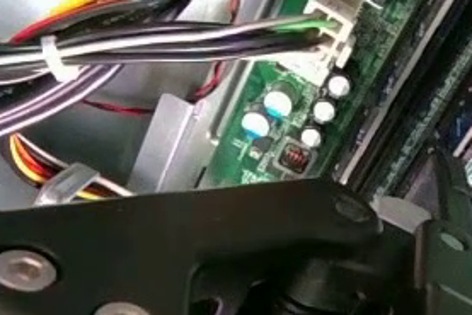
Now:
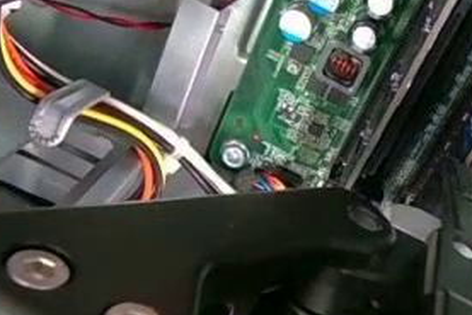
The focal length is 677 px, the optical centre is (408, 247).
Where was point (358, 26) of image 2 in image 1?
[306, 128]
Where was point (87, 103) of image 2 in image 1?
[81, 185]
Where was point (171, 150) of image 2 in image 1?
hidden
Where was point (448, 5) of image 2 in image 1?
[377, 121]
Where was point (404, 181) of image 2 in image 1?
hidden
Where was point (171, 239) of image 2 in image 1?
on the gripper
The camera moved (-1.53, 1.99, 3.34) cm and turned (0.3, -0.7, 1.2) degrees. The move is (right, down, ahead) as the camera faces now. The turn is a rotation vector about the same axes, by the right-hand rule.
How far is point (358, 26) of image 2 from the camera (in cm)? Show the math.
In image 1: (306, 128)
Lens distortion: small
Corrected for the turn = (306, 128) rotated by (-0.3, 0.7, -1.2) degrees = (312, 134)
Parallax in y = 134 - 26 = 108 px
Pixels from centre = 134 - 247 = -113 px
Depth = (focal length * move down - pixels from centre * move ahead) / parallax = (677 * 1.99 - (-113) * 3.34) / 108 = (1347.23 - (-377.42)) / 108 = 1724.65 / 108 = 16.0 cm
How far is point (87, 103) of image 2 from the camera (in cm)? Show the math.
In image 1: (81, 185)
Lens distortion: small
Corrected for the turn = (81, 185) rotated by (-0.3, 0.7, -1.2) degrees = (90, 196)
Parallax in y = 196 - 103 = 93 px
Pixels from centre = 196 - 247 = -51 px
Depth = (focal length * move down - pixels from centre * move ahead) / parallax = (677 * 1.99 - (-51) * 3.34) / 93 = (1347.23 - (-170.34)) / 93 = 1517.57 / 93 = 16.3 cm
